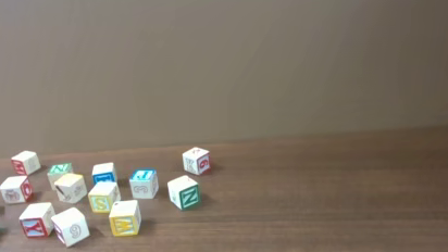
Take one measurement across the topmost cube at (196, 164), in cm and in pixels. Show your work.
Physical size ≈ 4.2 cm
Edge pixels: (196, 147), (196, 174)
Apparent size = 174 - 147 = 27 px
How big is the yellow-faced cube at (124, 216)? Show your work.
Physical size ≈ 4.0 cm
Edge pixels: (123, 201), (126, 234)
Apparent size = sqrt((126 - 123)^2 + (234 - 201)^2) = 33 px
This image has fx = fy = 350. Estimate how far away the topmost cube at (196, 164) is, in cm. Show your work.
Distance from the camera = focal length * physical size / apparent size = 350 * 4.2 / 27 = 54.4 cm
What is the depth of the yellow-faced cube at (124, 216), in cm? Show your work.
Distance from the camera = focal length * physical size / apparent size = 350 * 4.0 / 33 = 42.4 cm
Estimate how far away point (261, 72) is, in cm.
58.3
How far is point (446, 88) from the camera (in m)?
0.575
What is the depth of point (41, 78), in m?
0.611
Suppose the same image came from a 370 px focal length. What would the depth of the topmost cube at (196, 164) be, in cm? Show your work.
Distance from the camera = focal length * physical size / apparent size = 370 * 4.2 / 27 = 57.6 cm
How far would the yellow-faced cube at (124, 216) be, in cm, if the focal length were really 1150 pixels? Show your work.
Distance from the camera = focal length * physical size / apparent size = 1150 * 4.0 / 33 = 139.4 cm
